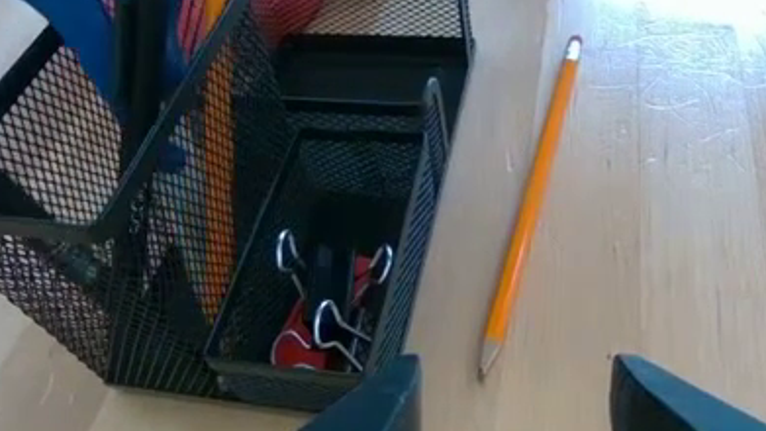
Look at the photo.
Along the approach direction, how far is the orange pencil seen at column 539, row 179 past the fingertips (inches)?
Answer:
Something like 6.6 in.
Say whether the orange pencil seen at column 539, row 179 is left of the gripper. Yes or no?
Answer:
no
